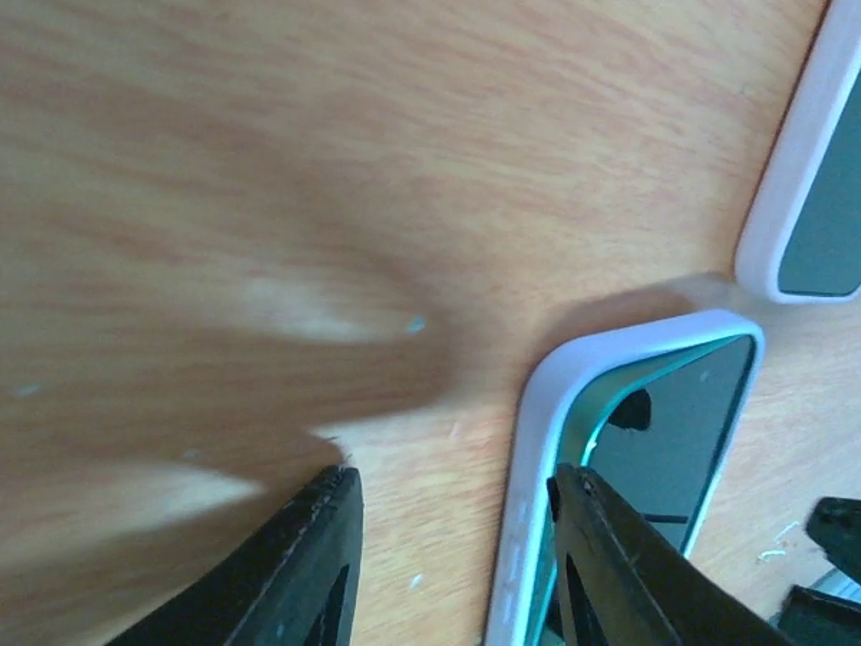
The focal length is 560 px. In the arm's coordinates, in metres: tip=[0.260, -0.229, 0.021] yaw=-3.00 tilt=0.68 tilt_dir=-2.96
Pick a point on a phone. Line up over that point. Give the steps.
Phone: at (639, 402)
Where the gripper would land: (415, 456)
Error right in the image ~ 0.043 m
Error up in the image ~ 0.004 m
Image right, in the arm's axes = (cos(yaw), sin(yaw)) = (cos(-3.00), sin(-3.00)) = (-0.990, -0.141)
Image up, in the arm's axes = (-sin(yaw), cos(yaw)) = (0.141, -0.990)
Move = error right * image right + error up * image up = 0.043 * (-0.990, -0.141) + 0.004 * (0.141, -0.990) = (-0.042, -0.010) m
Goal = tip + move = (0.260, -0.229) + (-0.042, -0.010) = (0.218, -0.239) m
Distance to move = sqrt((-0.042)**2 + (-0.010)**2) = 0.043 m
Lined up already (within 0.02 m)? 0.043 >= 0.02, so no
